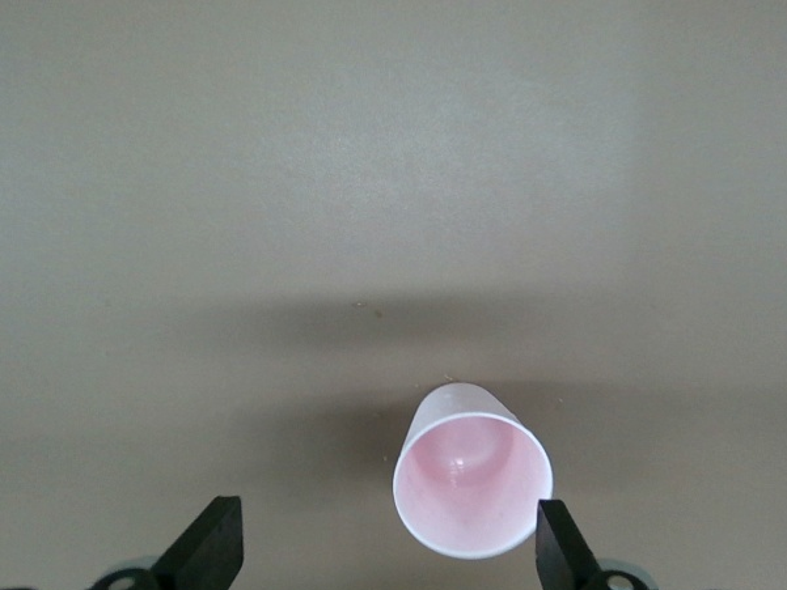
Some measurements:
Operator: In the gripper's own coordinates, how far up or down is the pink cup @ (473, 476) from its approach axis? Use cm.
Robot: down: 4.8 cm
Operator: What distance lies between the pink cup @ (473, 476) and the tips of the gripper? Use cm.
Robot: about 15.9 cm
